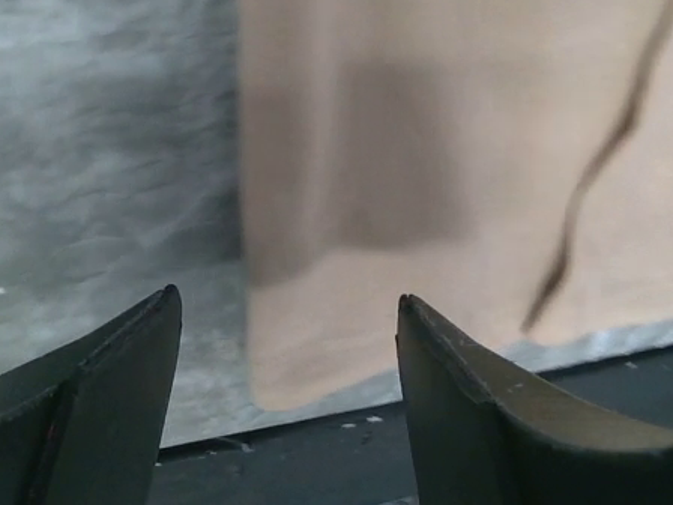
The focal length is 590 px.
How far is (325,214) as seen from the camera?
166 millimetres

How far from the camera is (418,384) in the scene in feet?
0.40

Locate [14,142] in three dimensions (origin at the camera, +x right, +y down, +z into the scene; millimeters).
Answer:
(-71, -24, 125)

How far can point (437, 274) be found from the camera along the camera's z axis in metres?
0.20

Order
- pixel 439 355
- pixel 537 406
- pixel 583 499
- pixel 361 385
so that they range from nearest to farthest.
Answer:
pixel 583 499 → pixel 537 406 → pixel 439 355 → pixel 361 385

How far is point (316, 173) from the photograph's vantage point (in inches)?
6.18

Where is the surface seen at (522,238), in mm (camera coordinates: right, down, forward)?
(62, -5, 201)

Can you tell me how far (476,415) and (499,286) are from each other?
139mm

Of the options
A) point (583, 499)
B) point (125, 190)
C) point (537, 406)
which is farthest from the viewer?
point (125, 190)

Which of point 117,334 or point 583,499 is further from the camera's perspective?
point 117,334

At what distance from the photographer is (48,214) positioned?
5.44 inches

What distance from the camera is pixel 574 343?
25.5 cm

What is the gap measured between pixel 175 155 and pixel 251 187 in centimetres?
2.2

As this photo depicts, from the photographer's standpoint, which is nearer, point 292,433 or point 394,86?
point 394,86

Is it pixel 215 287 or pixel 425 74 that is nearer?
pixel 425 74

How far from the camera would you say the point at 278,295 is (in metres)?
0.18

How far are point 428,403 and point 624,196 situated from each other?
13.4cm

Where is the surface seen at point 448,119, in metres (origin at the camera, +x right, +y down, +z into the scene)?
(0.030, -0.036, 0.159)

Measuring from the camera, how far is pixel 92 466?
0.09m

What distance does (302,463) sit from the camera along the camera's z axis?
23.6 cm

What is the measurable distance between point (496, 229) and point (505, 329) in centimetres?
5.5

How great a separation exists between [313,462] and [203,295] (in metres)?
0.10

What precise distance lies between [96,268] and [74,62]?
0.06 metres
